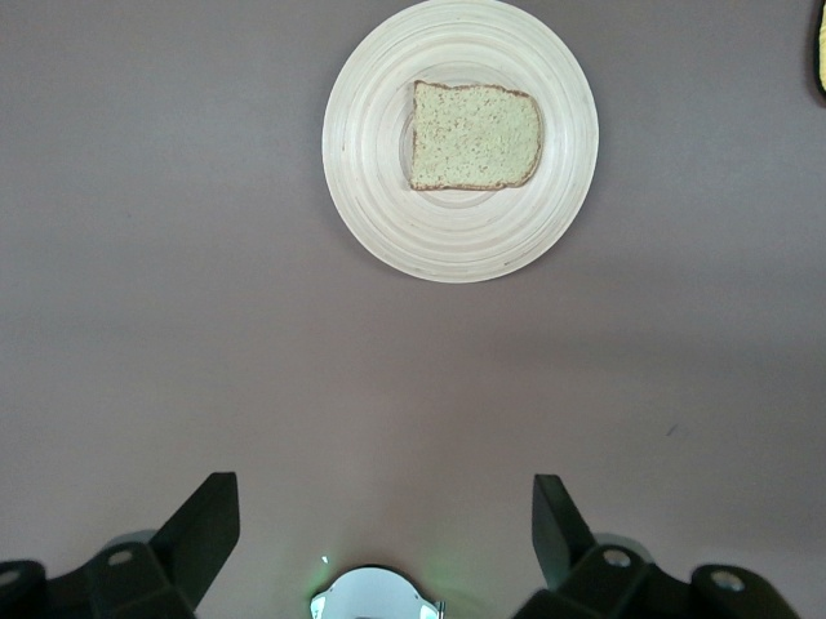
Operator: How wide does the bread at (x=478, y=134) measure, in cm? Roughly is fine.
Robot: Approximately 14 centimetres.
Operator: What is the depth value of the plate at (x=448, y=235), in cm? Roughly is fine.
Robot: Approximately 59 centimetres.
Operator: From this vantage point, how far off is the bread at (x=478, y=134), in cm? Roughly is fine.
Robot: Approximately 55 centimetres.
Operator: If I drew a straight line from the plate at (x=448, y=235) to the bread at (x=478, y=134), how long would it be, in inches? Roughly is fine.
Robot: Approximately 5 inches.
